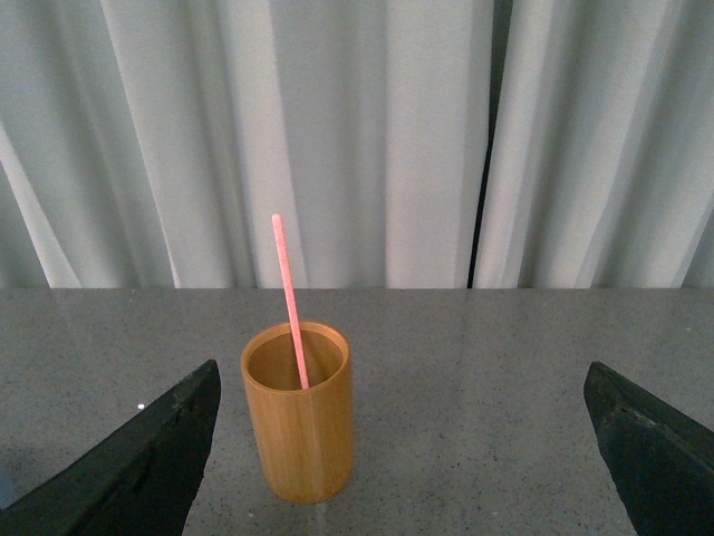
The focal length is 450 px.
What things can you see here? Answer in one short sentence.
There is a brown cup with a pink stick in it, a pale curtain, a grey speckled surface, two dark gripper fingers and a bit of something blue at the left edge.
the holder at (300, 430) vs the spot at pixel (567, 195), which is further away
The spot at pixel (567, 195)
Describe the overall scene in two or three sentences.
The view looks out between two dark gripper fingers over a mostly empty grey surface. A round, open-topped cup stands a little left of the middle, with a thin stick leaning in it. Pale curtains hang in folds behind, with a narrow dark gap between two of them.
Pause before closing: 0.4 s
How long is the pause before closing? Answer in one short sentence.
The pause before closing is 0.4 s.
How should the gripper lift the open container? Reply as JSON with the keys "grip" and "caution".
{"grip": "Close gently on both sides of its outer wall", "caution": "Keep it upright so that what is inside does not fall out"}
